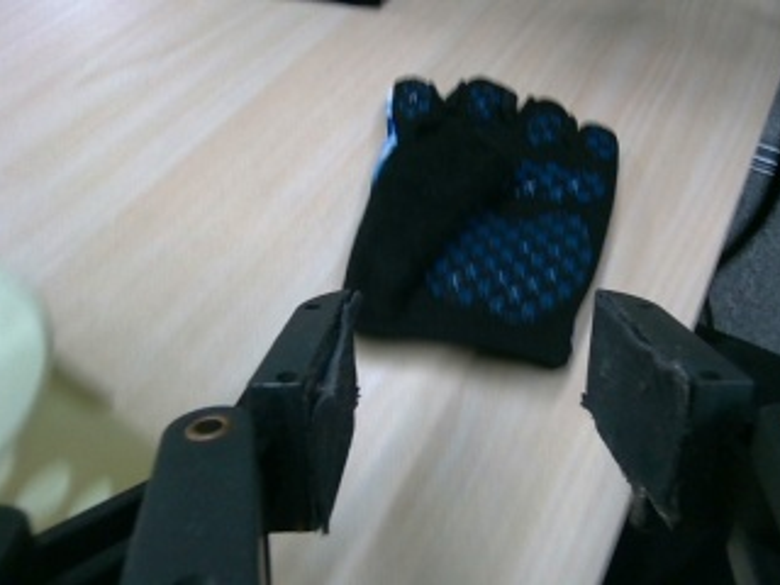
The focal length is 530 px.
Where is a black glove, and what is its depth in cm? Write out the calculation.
Pixel: (488, 232)
Opposite edges: (371, 192), (600, 251)
Span in the image = sqrt((600 - 371)^2 + (251 - 192)^2) = 236 px
Physical span ≈ 7.8 cm
Depth = focal length * physical span / span in the image = 530 * 7.8 / 236 = 17.5 cm
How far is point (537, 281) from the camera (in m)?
0.16
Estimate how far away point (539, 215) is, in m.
0.18
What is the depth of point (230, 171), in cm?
20.0
